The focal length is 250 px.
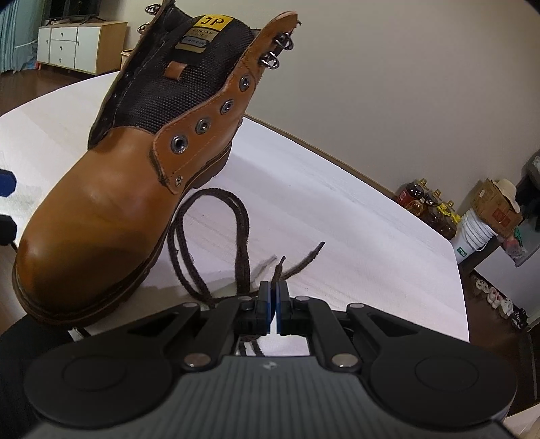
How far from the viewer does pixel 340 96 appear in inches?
57.26

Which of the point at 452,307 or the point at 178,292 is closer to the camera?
the point at 178,292

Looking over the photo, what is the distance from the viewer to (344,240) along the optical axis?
1.046 ft

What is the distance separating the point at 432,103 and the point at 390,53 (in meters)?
0.430

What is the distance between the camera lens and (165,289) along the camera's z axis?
0.618ft

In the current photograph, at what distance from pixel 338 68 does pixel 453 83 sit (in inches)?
31.19

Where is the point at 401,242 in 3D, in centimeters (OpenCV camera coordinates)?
(20.8, 1.9, 36.9)

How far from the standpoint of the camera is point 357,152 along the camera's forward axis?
5.576 feet

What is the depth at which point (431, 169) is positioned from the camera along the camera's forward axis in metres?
1.575

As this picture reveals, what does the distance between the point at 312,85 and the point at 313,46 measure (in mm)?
280

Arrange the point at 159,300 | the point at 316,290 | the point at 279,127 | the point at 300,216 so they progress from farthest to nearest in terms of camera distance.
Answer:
the point at 279,127 → the point at 300,216 → the point at 316,290 → the point at 159,300

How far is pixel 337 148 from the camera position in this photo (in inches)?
68.02

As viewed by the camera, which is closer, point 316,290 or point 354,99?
point 316,290

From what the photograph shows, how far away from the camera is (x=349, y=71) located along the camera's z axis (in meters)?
1.318

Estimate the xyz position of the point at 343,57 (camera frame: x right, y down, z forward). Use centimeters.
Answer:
(44.4, -109.5, 126.3)

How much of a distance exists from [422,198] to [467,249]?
0.627m

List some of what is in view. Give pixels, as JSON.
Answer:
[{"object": "dark brown shoelace", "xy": [242, 264]}]

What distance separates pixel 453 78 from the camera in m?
1.078
